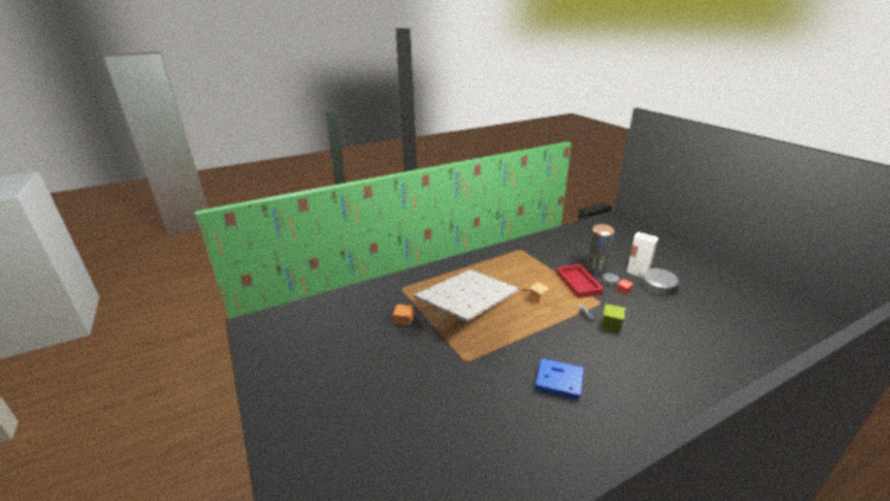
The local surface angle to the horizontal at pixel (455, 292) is 11 deg.
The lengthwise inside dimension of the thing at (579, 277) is 107 mm.
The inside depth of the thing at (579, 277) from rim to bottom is 13 mm.
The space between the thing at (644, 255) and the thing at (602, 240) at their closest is 58 mm.
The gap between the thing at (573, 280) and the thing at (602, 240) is 15 mm.
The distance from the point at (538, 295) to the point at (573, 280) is 144 mm.
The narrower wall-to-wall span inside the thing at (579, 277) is 55 mm.
